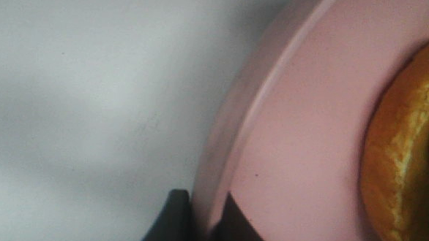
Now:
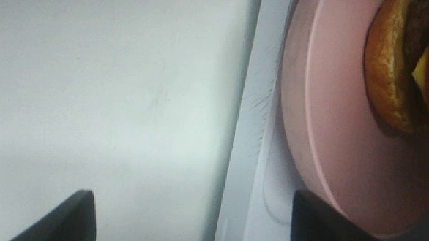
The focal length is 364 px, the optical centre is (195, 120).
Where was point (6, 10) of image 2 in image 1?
out of view
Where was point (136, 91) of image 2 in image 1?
[115, 116]
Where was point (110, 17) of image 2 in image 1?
[109, 21]
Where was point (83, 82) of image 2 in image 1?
[51, 89]
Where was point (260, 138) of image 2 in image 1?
hidden
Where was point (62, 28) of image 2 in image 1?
[43, 17]
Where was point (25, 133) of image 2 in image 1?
out of view
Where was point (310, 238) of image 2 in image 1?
on the gripper
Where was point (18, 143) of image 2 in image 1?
out of view
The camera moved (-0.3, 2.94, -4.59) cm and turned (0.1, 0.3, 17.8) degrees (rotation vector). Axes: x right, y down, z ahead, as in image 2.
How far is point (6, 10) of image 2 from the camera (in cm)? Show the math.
In image 1: out of view, so can't triangulate
Depth ≈ 18.9 cm
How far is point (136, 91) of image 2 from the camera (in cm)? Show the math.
In image 1: (115, 116)
Lens distortion: small
Corrected for the turn = (115, 116) rotated by (-0.1, -0.3, -17.8) degrees = (116, 142)
Shift in y = 142 - 91 = 51 px
Pixels from centre = 142 - 120 = 22 px
Depth = (focal length × move down - pixels from centre × move ahead) / shift = (364 × 2.94 - 22 × (-4.59)) / 51 = (1070.16 - (-100.98)) / 51 = 1171.14 / 51 = 23.0 cm
